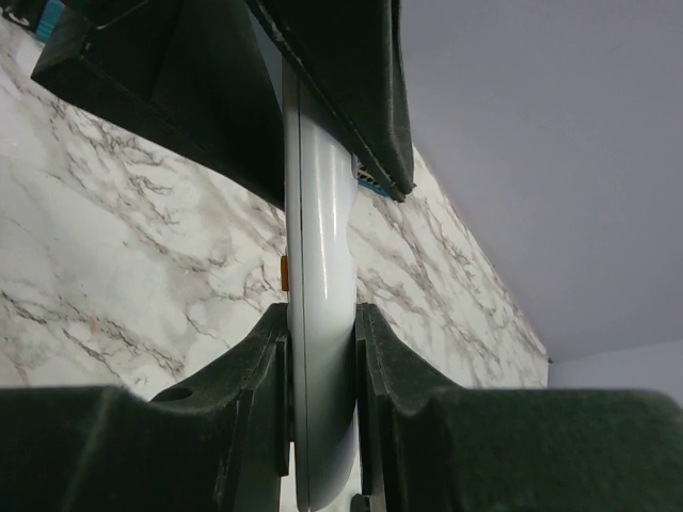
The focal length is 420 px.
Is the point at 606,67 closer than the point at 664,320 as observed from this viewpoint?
Yes

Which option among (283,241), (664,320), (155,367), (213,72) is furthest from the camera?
(664,320)

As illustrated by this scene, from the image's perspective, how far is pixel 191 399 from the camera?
67mm

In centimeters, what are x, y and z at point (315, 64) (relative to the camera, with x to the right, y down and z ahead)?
(-0.6, -3.9, 8.5)

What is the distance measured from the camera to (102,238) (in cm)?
31.0

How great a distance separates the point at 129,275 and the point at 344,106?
277 millimetres

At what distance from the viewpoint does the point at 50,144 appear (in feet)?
1.004

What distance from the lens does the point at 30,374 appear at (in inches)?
9.91

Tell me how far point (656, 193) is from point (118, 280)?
763 mm

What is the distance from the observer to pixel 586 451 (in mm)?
30

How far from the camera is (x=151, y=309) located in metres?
0.318

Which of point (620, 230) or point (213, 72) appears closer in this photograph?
point (213, 72)

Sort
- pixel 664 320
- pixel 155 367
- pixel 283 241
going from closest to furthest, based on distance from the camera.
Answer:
pixel 155 367, pixel 283 241, pixel 664 320

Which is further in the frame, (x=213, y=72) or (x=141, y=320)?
(x=141, y=320)

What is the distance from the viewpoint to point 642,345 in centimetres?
81.6

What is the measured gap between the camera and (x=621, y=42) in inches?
22.69

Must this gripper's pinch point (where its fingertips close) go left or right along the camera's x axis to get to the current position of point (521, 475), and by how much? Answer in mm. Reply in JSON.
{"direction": "right", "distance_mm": 19}

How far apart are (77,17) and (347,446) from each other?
123 millimetres

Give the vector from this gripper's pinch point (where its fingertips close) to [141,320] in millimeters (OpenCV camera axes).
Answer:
(-145, 27, 161)

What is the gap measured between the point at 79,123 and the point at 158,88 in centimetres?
29.0

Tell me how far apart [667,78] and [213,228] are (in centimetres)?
64.2

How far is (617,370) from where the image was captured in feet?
2.668

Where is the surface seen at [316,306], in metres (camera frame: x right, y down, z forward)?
(-0.007, 0.013, 0.111)

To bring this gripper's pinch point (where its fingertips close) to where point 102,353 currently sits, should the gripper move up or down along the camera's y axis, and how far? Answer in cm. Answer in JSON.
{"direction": "down", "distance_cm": 4.6}

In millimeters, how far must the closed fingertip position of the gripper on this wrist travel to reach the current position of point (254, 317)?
250

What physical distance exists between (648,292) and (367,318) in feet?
2.753

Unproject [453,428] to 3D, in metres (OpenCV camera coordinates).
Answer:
(0.010, 0.015, 0.037)
